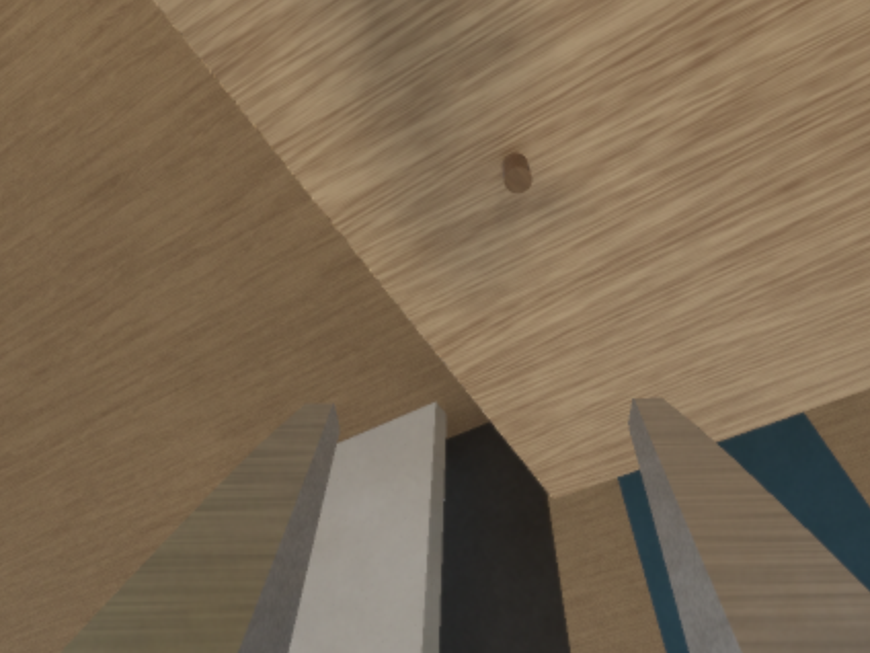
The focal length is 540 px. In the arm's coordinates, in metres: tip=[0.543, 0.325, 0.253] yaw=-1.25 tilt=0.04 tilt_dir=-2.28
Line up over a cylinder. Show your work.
Cylinder: pixel (516, 173)
Spot straight below the gripper: (470, 94)
Gap right in the image: about 0.030 m
Gap up in the image: about -0.046 m
Image right, in the arm's axes = (cos(yaw), sin(yaw)) = (cos(-1.25), sin(-1.25)) = (0.315, -0.949)
Image up, in the arm's axes = (-sin(yaw), cos(yaw)) = (0.949, 0.315)
Move = gap right * image right + gap up * image up = 0.030 * (0.315, -0.949) + (-0.046) * (0.949, 0.315) = (-0.034, -0.043) m
Goal = tip + move = (0.543, 0.325) + (-0.034, -0.043) = (0.509, 0.282) m
Length of the move = sqrt((-0.034)^2 + (-0.043)^2) = 0.055 m
Lined up before moving (within 0.02 m)? 0.055 >= 0.02, so no
